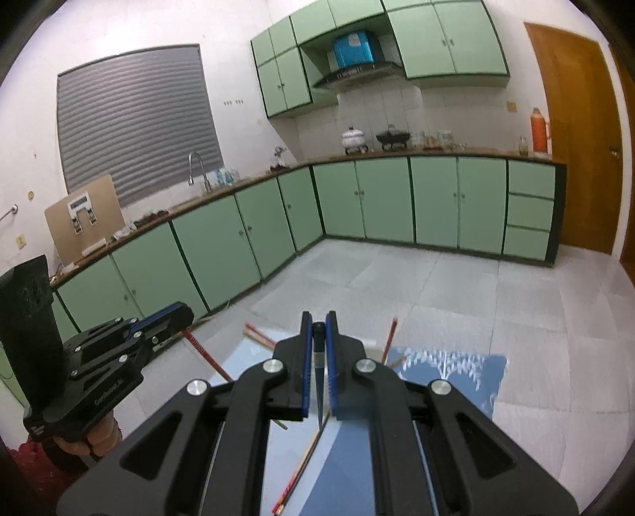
What's the 3D distance the surface at (371,402) to the surface at (394,152)? 6.4 ft
What's the camera depth reading for the surface at (336,235)? 7.9 ft
Who's farther from the camera here, the surface at (401,197) or the surface at (371,402)? The surface at (401,197)
What depth would a depth sensor at the camera report for the surface at (429,162)? 4.9 ft
Between the surface at (183,277) and the surface at (336,235), what's the distance? 4.9 ft
Is the surface at (301,276) more distant from the camera than 4 ft? Yes
What depth does the camera see the surface at (183,277) at? 4.6 ft
I need to know: is the surface at (394,152) over 11 ft from the camera? No
